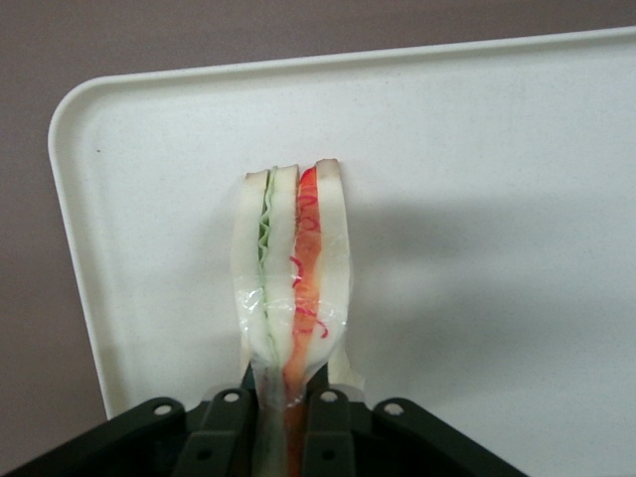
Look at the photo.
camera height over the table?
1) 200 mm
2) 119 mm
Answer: 1) 200 mm
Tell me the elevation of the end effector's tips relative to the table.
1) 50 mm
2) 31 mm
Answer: 1) 50 mm
